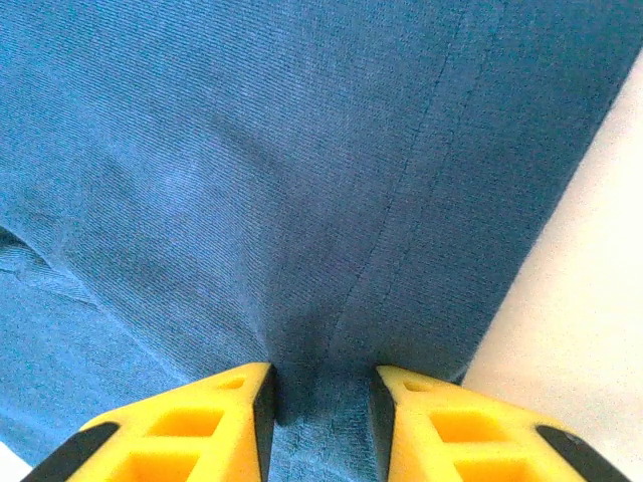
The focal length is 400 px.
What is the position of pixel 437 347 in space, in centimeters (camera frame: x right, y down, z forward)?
(2.6, 2.4, 8.8)

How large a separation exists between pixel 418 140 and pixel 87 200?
102 millimetres

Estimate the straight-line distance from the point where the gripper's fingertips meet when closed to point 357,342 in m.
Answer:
0.012

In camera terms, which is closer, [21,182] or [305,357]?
[305,357]

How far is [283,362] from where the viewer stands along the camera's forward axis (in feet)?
0.333

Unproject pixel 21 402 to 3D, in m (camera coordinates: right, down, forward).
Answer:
(-0.120, 0.065, 0.157)

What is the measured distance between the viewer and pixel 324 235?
0.305 ft

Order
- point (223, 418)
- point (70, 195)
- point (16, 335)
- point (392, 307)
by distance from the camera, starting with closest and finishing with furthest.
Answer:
1. point (223, 418)
2. point (392, 307)
3. point (70, 195)
4. point (16, 335)

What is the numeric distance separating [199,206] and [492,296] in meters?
0.075

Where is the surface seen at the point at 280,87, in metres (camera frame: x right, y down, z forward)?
(-0.009, -0.035, 0.089)

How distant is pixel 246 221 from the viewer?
9.9 cm

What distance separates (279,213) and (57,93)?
0.266ft

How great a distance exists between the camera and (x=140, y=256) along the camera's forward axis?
118mm

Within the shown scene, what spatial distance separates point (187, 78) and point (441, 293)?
81 millimetres

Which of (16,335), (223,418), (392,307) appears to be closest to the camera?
(223,418)

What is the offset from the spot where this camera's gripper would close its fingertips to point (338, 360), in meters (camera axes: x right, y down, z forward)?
(0.003, -0.004, 0.003)

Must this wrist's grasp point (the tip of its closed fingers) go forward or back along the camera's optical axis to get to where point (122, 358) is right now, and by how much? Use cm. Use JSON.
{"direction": "forward", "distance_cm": 3.9}

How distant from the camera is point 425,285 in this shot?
86 mm

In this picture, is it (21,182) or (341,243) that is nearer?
(341,243)

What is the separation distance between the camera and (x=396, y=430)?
0.234ft

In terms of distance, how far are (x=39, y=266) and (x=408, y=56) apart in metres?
0.137

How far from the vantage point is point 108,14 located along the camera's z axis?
0.328ft

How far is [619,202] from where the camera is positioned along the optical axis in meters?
0.066

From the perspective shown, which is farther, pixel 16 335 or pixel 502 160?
pixel 16 335

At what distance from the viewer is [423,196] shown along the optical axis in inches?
3.26

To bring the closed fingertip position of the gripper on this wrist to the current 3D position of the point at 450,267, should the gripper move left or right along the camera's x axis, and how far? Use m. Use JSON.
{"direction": "right", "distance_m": 0.026}

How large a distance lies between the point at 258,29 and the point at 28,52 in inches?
3.03
